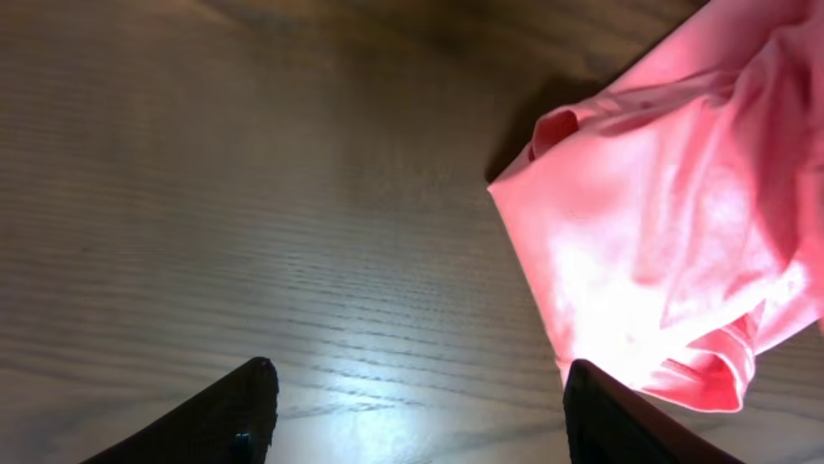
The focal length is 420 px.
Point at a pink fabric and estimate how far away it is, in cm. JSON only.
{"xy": [657, 193], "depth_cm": 19.7}
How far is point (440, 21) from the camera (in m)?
0.194
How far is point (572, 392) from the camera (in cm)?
9.1
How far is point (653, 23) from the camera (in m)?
0.203
